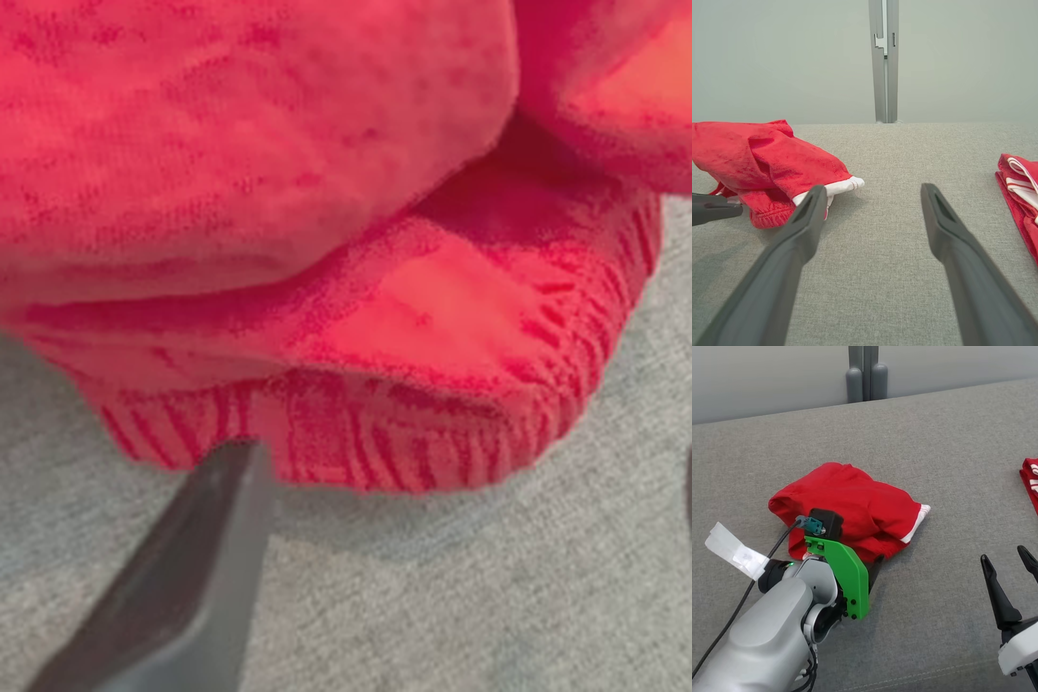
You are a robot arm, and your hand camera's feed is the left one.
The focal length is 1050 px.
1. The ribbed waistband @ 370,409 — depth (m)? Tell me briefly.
Maybe 0.133 meters.
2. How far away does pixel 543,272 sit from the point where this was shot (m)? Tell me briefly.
Looks like 0.134 meters.
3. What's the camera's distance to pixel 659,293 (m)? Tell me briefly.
Depth: 0.192 meters.
